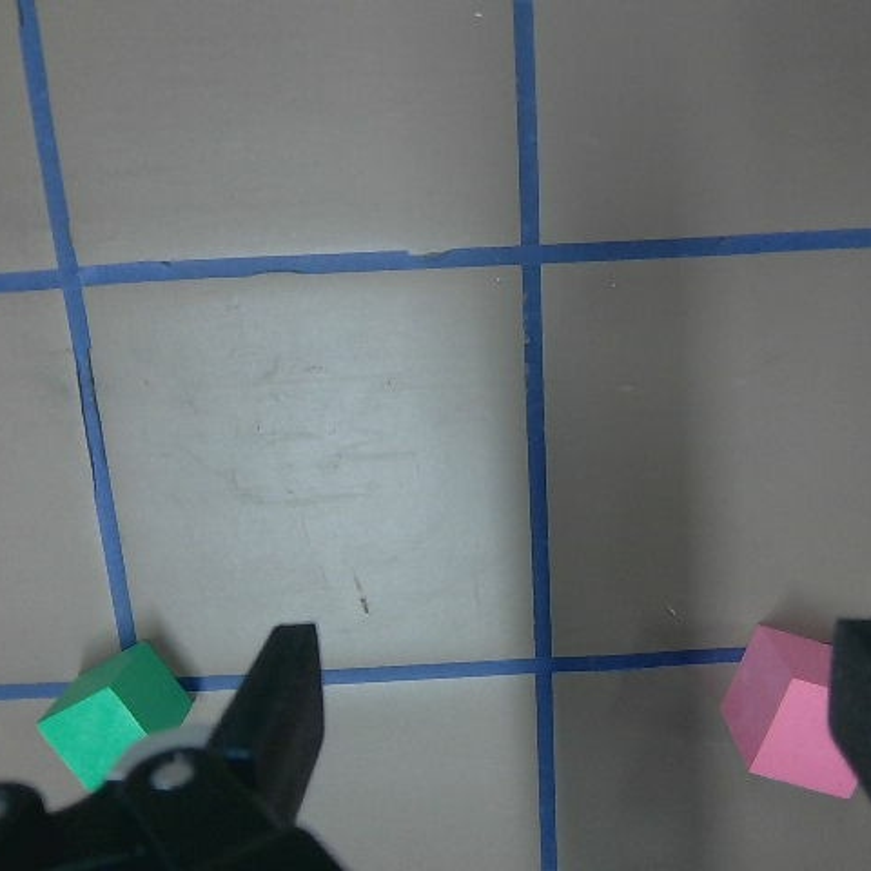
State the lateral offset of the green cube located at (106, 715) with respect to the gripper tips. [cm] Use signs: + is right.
-23

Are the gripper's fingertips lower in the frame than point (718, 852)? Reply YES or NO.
NO

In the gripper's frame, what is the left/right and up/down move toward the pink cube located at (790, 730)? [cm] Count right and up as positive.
13, -18

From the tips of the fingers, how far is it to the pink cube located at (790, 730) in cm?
34

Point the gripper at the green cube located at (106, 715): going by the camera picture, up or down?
down

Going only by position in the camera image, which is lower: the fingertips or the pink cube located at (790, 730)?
the pink cube located at (790, 730)

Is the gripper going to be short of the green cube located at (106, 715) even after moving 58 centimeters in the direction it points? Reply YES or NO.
NO

